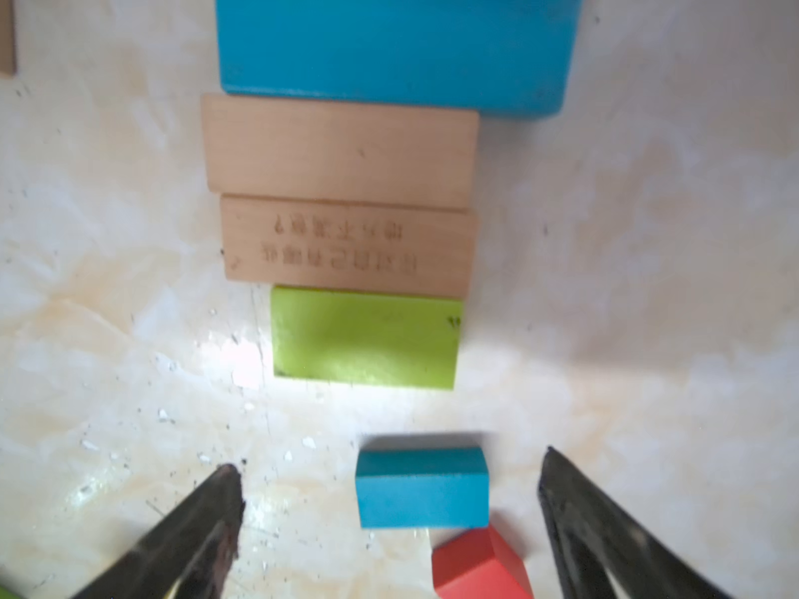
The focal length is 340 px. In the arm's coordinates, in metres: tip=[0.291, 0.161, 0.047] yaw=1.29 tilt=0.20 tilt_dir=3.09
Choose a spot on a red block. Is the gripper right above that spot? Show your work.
Red block: at (480, 568)
Spot straight below the gripper: (399, 403)
Offset right in the picture ≈ 0.034 m
Offset up in the picture ≈ -0.063 m
Picture right, in the arm's axes = (cos(yaw), sin(yaw)) = (cos(1.29), sin(1.29)) = (0.277, 0.961)
Picture up, in the arm's axes = (-sin(yaw), cos(yaw)) = (-0.961, 0.277)
Move = offset right × picture right + offset up × picture up = 0.034 × (0.277, 0.961) + (-0.063) × (-0.961, 0.277) = (0.070, 0.015) m
Goal = tip + move = (0.291, 0.161) + (0.070, 0.015) = (0.361, 0.176) m
Distance to move = √(0.070² + 0.015²) = 0.072 m
Lined up (within 0.02 m)? 0.072 ≥ 0.02, so no
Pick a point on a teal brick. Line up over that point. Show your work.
Teal brick: at (421, 487)
Spot straight below the gripper: (399, 403)
Offset right in the picture ≈ 0.009 m
Offset up in the picture ≈ -0.027 m
Picture right, in the arm's axes = (cos(yaw), sin(yaw)) = (cos(1.29), sin(1.29)) = (0.277, 0.961)
Picture up, in the arm's axes = (-sin(yaw), cos(yaw)) = (-0.961, 0.277)
Move = offset right × picture right + offset up × picture up = 0.009 × (0.277, 0.961) + (-0.027) × (-0.961, 0.277) = (0.028, 0.001) m
Goal = tip + move = (0.291, 0.161) + (0.028, 0.001) = (0.319, 0.162) m
Distance to move = √(0.028² + 0.001²) = 0.028 m
Lined up already (within 0.02 m)? 0.028 ≥ 0.02, so no
